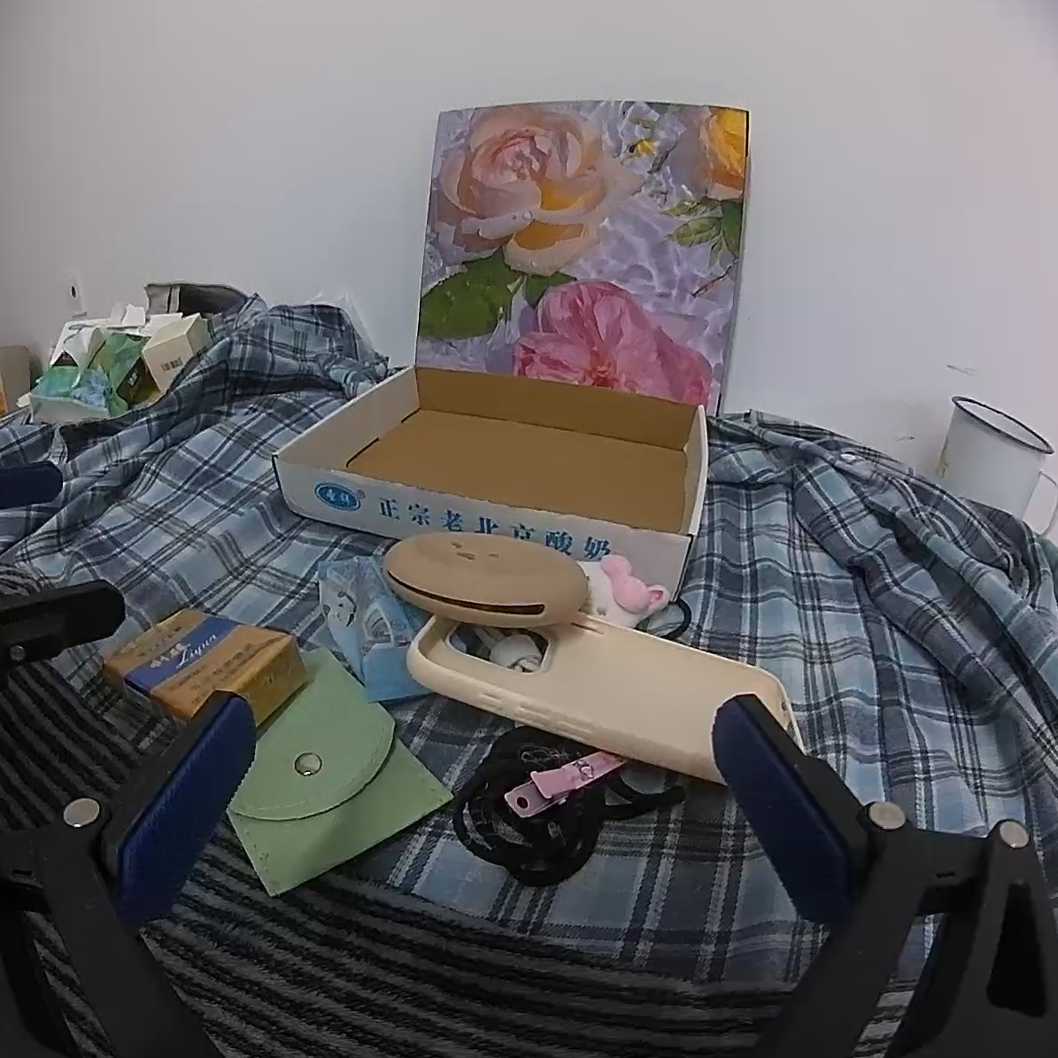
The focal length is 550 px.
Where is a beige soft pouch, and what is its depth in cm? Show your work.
Location: (482, 582)
Opposite edges: (385, 570), (589, 589)
Size in the image = sqrt((589 - 385)**2 + (589 - 570)**2) = 205 px
Real size ~ 7.7 cm
Depth = focal length * real size / size in the image = 550 * 7.7 / 205 = 20.7 cm
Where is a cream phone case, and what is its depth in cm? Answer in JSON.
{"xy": [597, 683], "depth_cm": 18.6}
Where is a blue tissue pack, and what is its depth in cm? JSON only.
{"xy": [358, 629], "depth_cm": 21.5}
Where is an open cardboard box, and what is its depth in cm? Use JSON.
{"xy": [528, 461], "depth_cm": 37.6}
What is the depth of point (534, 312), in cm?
45.3
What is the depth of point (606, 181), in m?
0.381
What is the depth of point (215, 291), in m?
0.590
